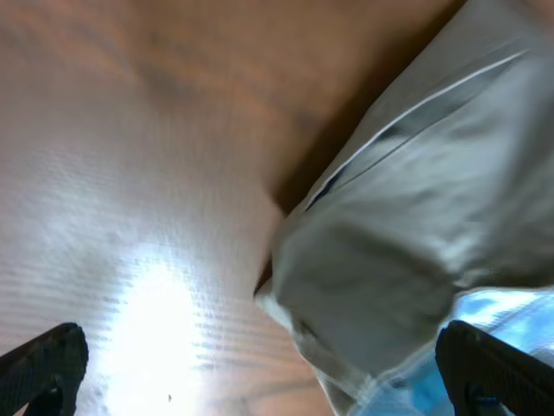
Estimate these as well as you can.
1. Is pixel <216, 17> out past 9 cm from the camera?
yes
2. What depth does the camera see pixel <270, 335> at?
Somewhere near 28.0 cm.
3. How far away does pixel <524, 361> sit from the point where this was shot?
Roughly 7.0 cm.
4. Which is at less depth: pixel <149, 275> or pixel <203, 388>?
Pixel <149, 275>, I think.
